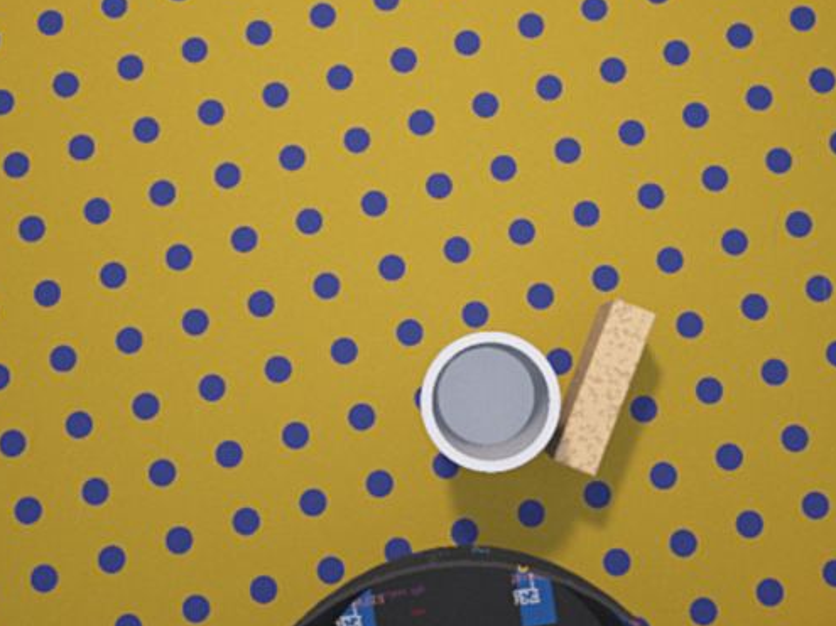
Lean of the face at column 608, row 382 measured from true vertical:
90°
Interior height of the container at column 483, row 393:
7 cm
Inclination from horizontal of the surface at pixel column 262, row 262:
0°
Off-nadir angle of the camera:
5°
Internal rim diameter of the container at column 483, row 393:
5 cm
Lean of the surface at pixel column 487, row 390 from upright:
90°
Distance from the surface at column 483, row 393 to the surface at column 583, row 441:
6 cm
